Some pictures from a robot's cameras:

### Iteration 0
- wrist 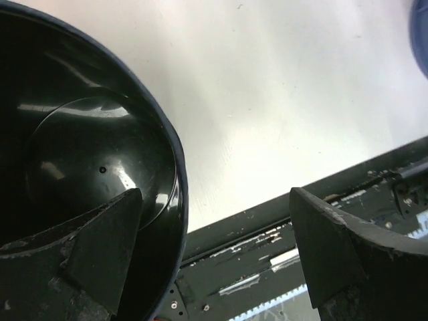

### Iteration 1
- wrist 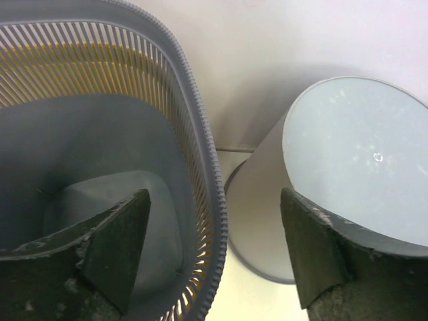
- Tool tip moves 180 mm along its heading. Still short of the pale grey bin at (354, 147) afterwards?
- No.
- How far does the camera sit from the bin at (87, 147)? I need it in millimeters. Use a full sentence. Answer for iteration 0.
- The bin at (87, 147) sits 375 mm from the camera.
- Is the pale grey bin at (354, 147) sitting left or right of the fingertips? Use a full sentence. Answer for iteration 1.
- Relative to the end effector, the pale grey bin at (354, 147) falls on the right.
